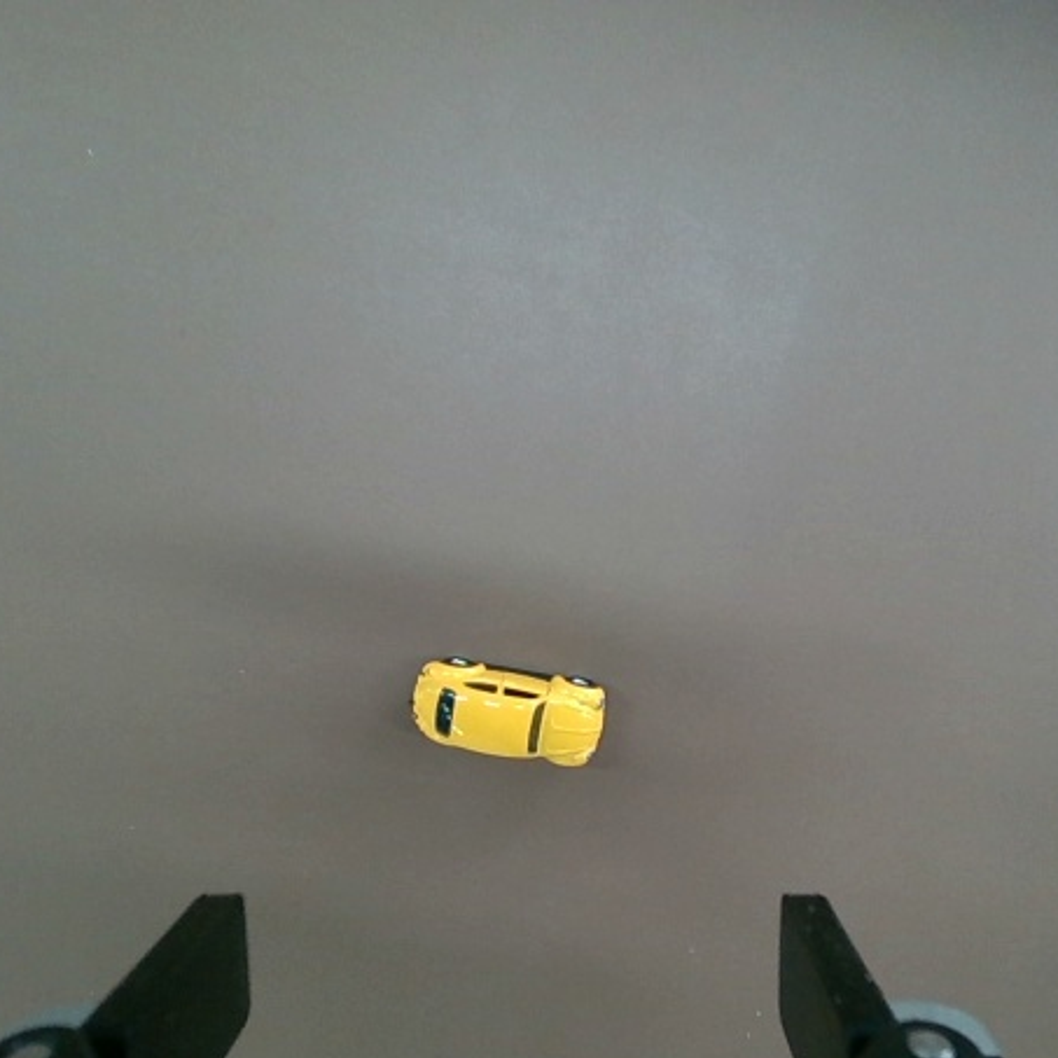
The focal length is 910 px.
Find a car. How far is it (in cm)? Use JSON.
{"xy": [510, 711], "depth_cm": 48.1}
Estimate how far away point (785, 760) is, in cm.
52.7
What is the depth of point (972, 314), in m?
0.485
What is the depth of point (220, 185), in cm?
46.7
